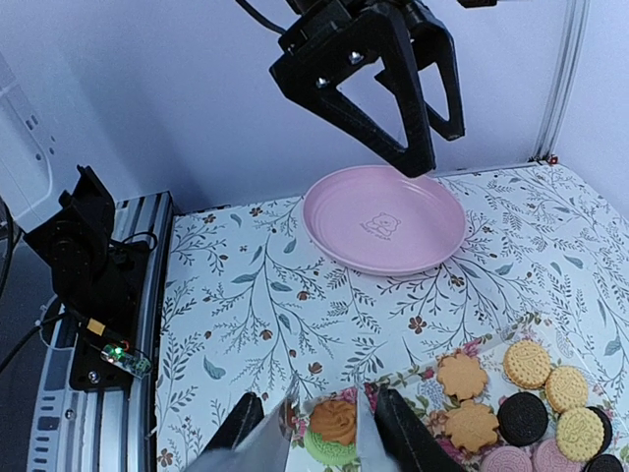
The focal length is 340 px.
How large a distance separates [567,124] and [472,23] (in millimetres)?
302

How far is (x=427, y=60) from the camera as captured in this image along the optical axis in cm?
20.9

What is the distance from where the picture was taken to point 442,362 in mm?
254

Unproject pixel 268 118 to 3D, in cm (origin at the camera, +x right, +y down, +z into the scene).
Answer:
(-6.7, -16.4, 45.4)

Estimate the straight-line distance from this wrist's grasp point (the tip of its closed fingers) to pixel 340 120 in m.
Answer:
0.12

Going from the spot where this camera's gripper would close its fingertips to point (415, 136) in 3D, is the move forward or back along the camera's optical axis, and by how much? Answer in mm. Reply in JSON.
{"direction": "forward", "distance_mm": 50}

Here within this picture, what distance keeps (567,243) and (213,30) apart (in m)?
0.54

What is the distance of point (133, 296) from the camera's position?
1.037ft

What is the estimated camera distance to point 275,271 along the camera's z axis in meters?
0.36

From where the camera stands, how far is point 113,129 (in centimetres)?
40.2

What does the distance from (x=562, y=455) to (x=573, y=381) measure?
0.07m

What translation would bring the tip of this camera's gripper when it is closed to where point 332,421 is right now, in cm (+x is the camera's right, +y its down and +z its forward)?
(1.1, 8.3, 12.3)

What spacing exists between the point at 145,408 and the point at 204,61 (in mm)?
400

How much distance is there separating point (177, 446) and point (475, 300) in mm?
311

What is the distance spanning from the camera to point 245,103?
1.415ft

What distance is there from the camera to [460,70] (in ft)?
1.49

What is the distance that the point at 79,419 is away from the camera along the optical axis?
220 mm

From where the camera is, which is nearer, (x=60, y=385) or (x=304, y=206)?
(x=60, y=385)

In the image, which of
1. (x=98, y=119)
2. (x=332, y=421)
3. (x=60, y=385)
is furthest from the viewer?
(x=98, y=119)

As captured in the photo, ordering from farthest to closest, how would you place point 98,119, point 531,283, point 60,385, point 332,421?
point 98,119
point 531,283
point 60,385
point 332,421

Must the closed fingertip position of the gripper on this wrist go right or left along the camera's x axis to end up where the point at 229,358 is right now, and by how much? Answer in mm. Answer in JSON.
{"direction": "left", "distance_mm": 79}

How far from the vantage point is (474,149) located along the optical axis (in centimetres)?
56.1

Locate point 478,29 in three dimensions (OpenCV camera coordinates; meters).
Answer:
(0.252, -0.317, 0.412)

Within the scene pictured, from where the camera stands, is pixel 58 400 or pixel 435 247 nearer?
pixel 58 400

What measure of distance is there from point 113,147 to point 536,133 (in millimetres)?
765

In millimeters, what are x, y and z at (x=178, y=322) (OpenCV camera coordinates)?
(-138, 88, 310)

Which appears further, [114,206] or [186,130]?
[186,130]
